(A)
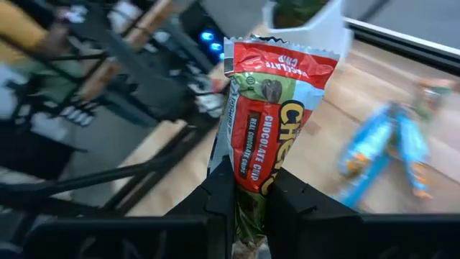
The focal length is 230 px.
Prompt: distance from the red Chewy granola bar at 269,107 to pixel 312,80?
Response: about 1.6 cm

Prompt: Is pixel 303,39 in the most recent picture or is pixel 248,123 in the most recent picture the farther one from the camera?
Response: pixel 303,39 in the most recent picture

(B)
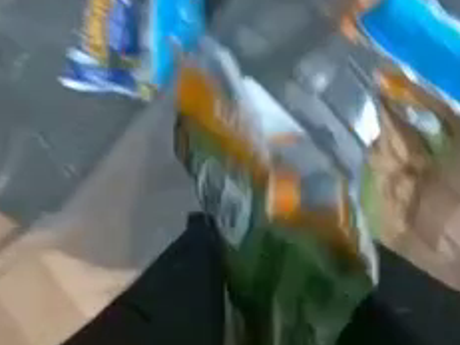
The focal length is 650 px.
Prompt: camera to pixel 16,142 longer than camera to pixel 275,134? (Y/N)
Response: Y

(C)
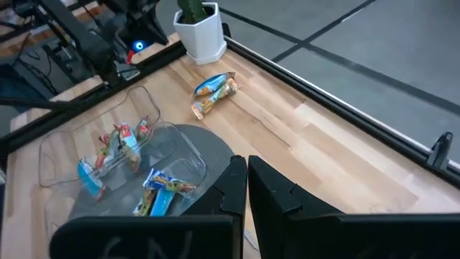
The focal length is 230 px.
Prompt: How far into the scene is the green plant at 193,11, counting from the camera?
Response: about 64.1 cm

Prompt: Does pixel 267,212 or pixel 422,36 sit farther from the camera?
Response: pixel 422,36

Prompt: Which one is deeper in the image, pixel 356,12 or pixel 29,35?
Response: pixel 356,12

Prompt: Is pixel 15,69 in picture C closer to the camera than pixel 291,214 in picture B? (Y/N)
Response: N

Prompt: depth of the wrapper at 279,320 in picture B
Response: about 8.5 cm

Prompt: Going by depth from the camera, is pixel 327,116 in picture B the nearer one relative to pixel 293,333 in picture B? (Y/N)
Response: N

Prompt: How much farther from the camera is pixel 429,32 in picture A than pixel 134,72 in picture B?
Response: 92.6 cm

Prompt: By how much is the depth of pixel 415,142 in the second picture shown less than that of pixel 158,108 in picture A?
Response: 23.3 cm

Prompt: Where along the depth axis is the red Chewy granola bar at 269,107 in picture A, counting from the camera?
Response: about 7.1 cm

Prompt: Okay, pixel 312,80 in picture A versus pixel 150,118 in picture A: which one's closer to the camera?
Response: pixel 312,80 in picture A

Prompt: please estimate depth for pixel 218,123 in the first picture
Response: about 58.6 cm

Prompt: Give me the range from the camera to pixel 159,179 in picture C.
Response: about 44.6 cm

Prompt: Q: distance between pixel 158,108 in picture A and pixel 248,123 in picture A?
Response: about 45.2 cm

